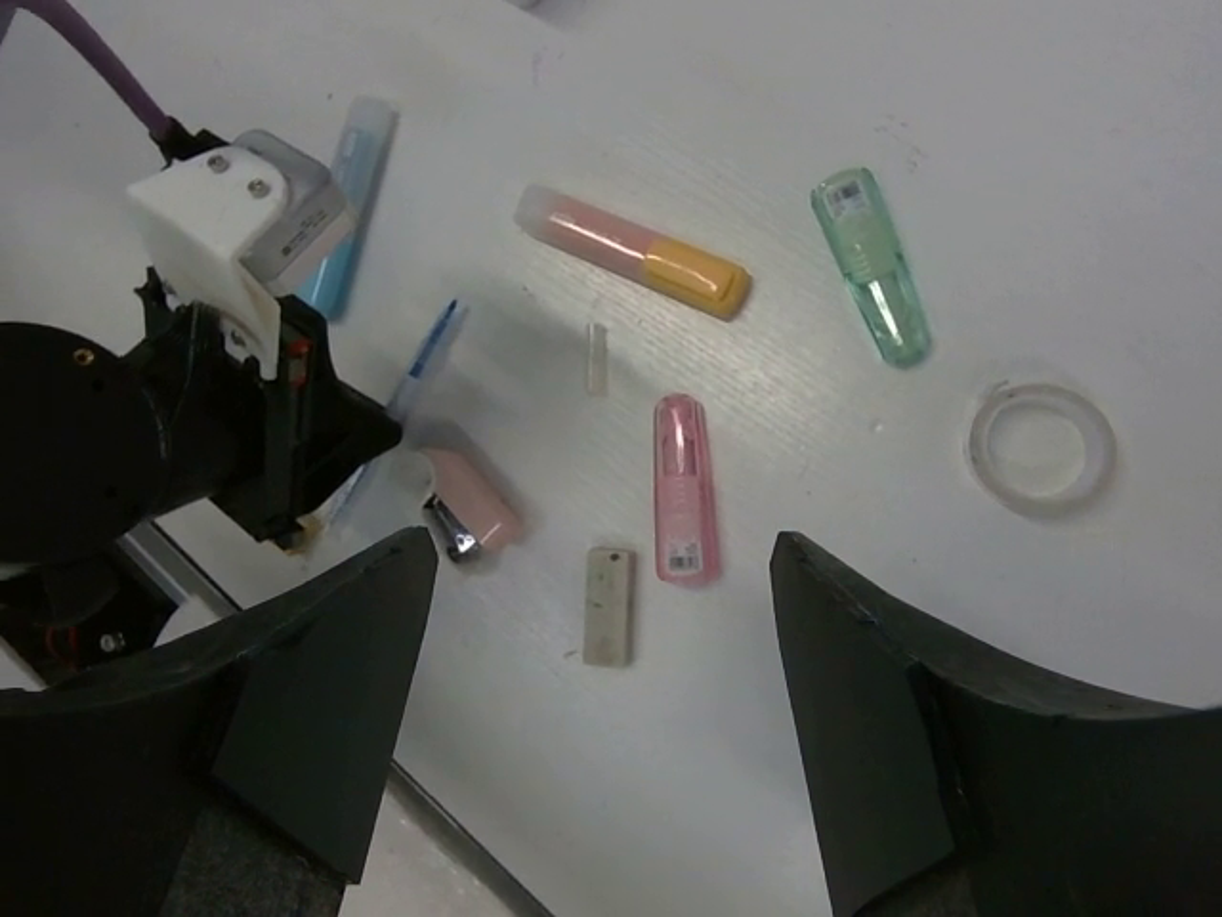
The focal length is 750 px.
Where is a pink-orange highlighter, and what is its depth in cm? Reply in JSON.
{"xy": [684, 545], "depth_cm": 33.1}
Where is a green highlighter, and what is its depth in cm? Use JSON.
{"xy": [850, 209], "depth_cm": 31.3}
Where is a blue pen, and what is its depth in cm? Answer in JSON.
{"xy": [363, 148], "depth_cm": 39.2}
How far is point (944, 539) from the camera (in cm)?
30.9
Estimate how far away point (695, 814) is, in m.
0.338
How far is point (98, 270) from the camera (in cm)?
46.4
